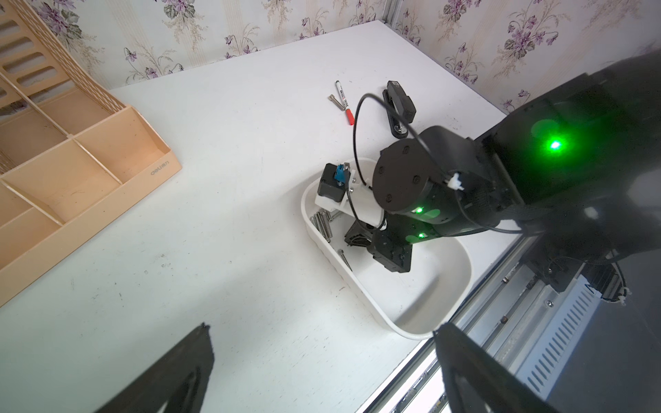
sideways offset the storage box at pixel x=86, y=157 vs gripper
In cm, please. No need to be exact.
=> Left by 34 cm
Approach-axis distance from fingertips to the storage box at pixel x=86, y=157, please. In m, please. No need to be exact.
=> 0.26 m
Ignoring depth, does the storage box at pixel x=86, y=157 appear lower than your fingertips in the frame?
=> No
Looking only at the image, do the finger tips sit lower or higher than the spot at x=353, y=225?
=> Lower
